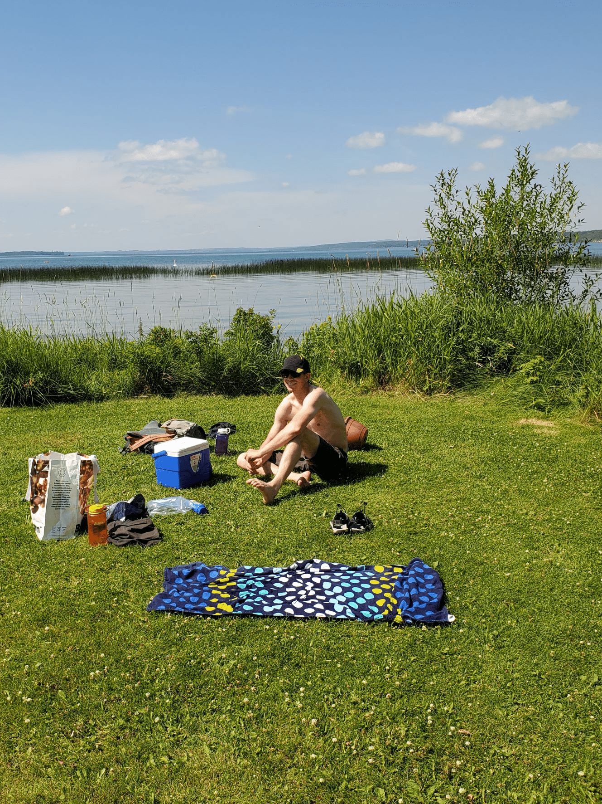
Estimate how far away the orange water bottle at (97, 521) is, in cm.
533.6
